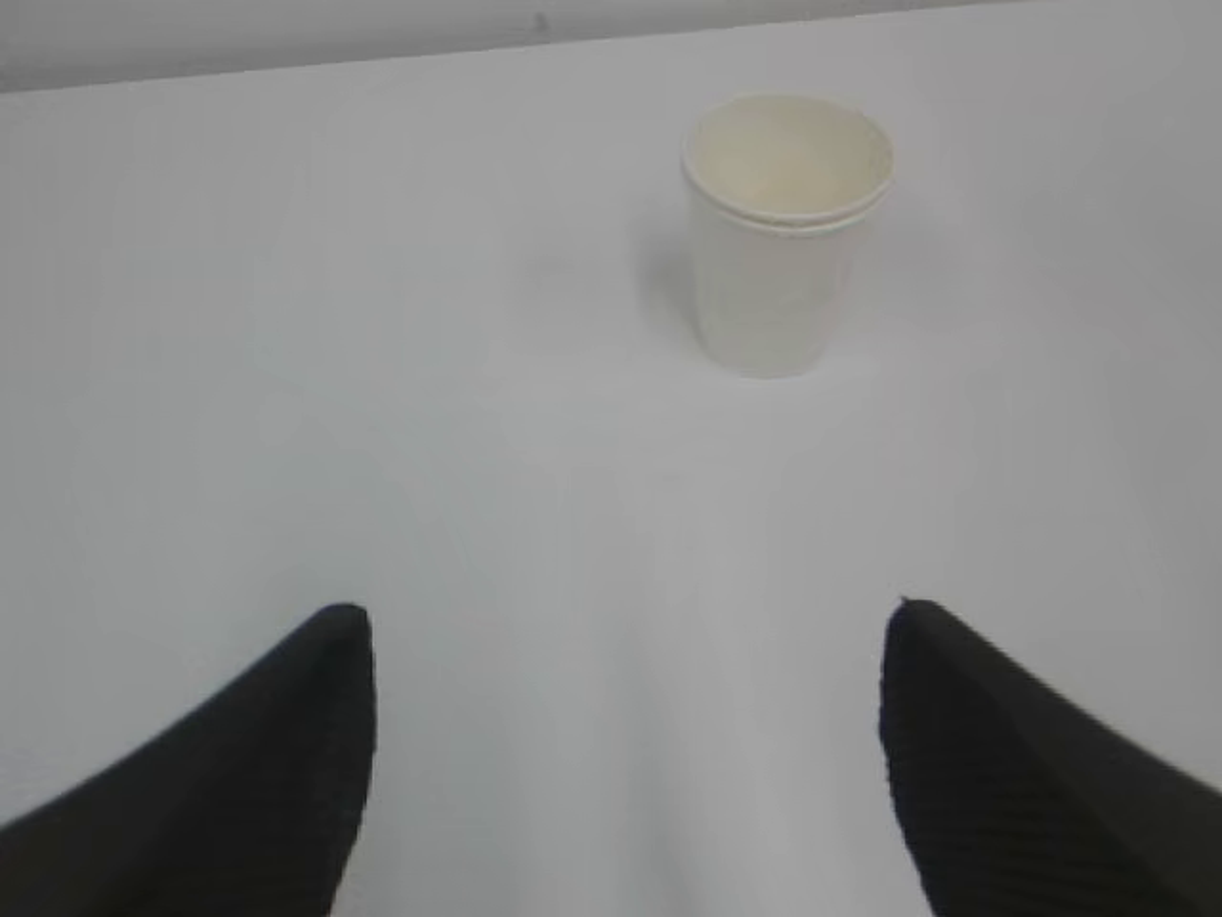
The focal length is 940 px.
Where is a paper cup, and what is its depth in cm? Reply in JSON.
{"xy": [787, 172], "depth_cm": 33.3}
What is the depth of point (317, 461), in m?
0.346
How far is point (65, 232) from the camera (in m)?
0.435
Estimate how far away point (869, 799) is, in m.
0.263
